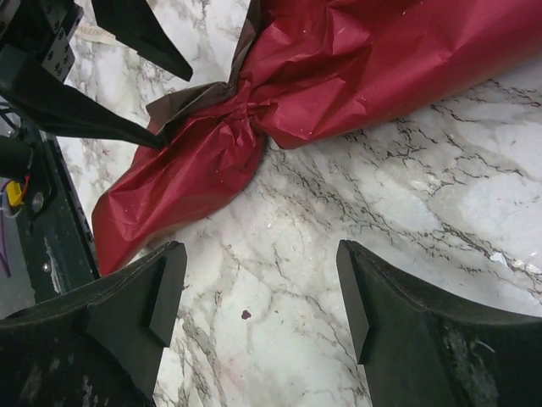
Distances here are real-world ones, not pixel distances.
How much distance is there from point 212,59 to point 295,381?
31.2 cm

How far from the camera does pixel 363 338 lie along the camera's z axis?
0.368 ft

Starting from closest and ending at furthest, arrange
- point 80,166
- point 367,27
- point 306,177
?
1. point 367,27
2. point 306,177
3. point 80,166

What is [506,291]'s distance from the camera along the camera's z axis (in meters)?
0.19

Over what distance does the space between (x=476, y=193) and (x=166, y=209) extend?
218mm

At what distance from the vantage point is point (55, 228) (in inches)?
18.19

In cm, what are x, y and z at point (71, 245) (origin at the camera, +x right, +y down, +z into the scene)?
(-26.9, 5.2, 43.7)

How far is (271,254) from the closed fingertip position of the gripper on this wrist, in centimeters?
12.8

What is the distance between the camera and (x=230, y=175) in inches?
10.72

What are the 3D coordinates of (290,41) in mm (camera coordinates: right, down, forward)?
(12, -115, 231)

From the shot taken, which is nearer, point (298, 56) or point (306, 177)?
point (298, 56)

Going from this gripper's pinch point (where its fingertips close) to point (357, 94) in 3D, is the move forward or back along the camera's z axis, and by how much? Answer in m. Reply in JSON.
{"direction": "forward", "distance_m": 0.047}

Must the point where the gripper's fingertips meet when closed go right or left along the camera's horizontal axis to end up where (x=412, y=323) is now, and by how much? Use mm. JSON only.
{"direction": "right", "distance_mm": 36}

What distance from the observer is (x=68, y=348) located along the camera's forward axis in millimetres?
66

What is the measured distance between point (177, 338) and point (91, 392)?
25.9 centimetres

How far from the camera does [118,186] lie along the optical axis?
0.882 ft

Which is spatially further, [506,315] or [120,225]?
[120,225]

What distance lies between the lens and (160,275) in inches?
4.64

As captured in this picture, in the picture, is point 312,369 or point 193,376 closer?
point 312,369

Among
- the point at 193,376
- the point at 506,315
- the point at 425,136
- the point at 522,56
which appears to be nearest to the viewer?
the point at 506,315

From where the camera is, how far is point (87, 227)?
1.448ft

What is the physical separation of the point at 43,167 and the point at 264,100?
424 mm

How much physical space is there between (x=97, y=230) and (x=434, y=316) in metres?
0.29

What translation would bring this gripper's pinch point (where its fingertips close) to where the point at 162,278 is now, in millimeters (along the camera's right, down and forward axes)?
(-34, 7, -30)

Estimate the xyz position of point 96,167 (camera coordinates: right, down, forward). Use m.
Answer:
(-0.231, -0.050, 0.431)

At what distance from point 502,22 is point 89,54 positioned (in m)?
0.53

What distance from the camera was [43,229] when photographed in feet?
1.57
